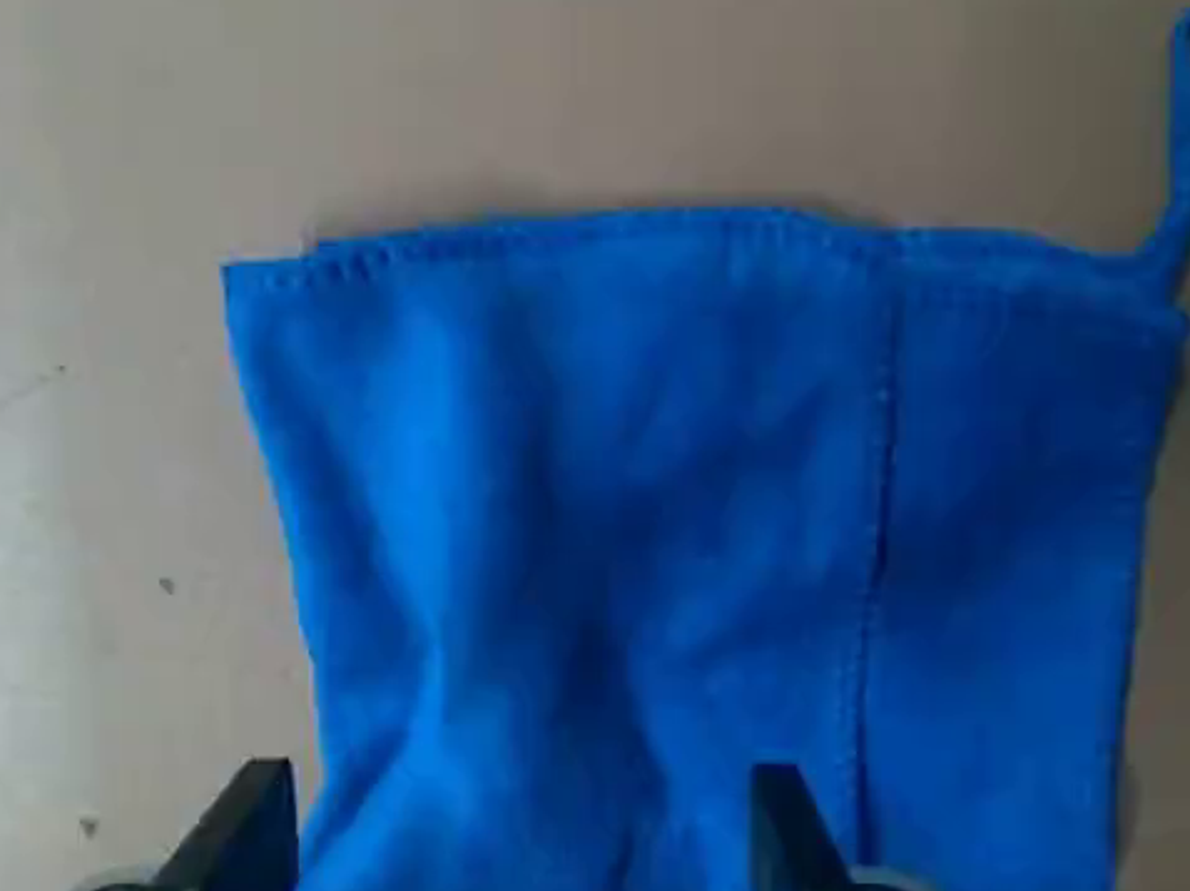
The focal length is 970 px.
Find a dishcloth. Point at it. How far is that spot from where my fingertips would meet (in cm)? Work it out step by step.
Where the fingertips would meet: at (527, 787), depth ≈ 15.6 cm
Dishcloth: at (703, 571), depth ≈ 18.5 cm
Forward = object depth − fingertip depth = 18.5 − 15.6 = 2.9 cm
Right of the fingertips ≈ 3.2 cm
Down from the fingertips ≈ -3.1 cm
Total distance = √(forward² + right² + down²) = √(2.9² + 3.2² + (-3.1)²) = 5.3 cm
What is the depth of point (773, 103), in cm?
17.6
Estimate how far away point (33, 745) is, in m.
0.197
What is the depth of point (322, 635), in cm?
18.4
